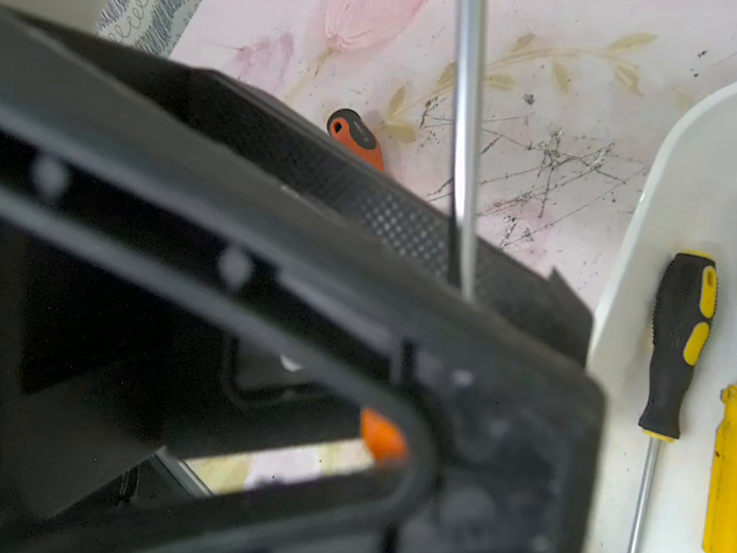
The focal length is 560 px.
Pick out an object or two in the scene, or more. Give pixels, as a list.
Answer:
- orange-and-black screwdriver (472,13)

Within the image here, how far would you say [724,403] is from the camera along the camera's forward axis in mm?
242

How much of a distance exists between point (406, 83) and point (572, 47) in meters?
0.13

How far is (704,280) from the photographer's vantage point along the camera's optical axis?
247 millimetres

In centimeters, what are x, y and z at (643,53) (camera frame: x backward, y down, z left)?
(-32.4, -12.9, -17.1)

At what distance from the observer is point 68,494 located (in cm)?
9.5

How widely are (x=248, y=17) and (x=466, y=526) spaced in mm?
598

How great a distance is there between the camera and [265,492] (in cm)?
5.3

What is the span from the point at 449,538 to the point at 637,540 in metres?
0.25

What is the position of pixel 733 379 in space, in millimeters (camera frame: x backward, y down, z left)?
(-250, 45, -173)

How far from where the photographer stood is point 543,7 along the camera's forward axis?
1.233ft

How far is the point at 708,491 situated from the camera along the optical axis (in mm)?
244

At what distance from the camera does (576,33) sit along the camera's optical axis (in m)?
0.35

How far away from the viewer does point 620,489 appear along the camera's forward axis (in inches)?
10.44

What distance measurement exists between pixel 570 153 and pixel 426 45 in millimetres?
156
